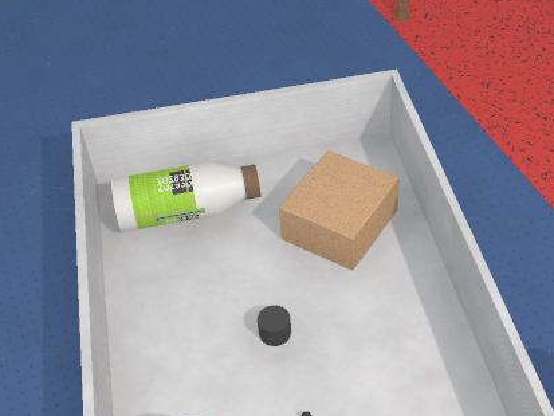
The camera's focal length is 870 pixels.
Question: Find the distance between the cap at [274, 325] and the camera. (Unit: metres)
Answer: ~0.680m

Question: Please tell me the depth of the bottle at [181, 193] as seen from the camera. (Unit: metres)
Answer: ~0.756m

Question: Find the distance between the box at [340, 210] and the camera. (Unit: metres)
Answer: ~0.729m

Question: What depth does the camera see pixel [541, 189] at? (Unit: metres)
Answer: ~1.616m

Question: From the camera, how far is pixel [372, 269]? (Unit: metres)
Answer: ~0.737m

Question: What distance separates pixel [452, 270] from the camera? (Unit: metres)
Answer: ~0.711m

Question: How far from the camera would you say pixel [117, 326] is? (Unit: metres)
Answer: ~0.714m

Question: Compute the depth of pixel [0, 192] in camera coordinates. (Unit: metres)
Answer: ~0.836m

